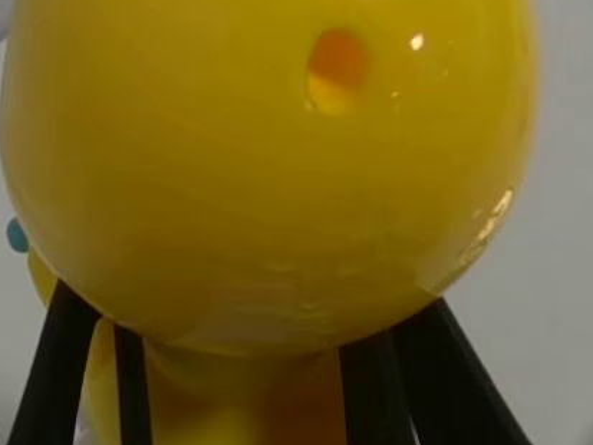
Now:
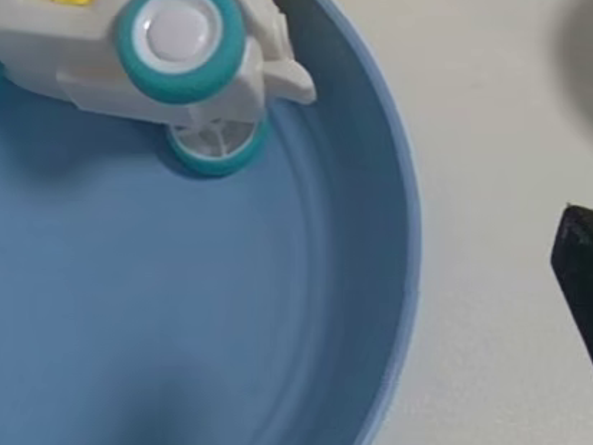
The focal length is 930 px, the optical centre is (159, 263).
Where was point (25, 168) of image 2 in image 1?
out of view
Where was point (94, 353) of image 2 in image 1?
out of view
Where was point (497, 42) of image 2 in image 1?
out of view
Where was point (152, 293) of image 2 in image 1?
out of view
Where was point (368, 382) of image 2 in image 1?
out of view
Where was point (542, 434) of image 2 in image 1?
out of view
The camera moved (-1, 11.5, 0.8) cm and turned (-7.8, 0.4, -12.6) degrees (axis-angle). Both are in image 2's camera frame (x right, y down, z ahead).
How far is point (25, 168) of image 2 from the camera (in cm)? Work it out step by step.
In image 1: out of view, so can't triangulate
Estimated depth: about 23.1 cm
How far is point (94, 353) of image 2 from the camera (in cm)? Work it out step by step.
In image 1: out of view, so can't triangulate
Estimated depth: about 21.4 cm
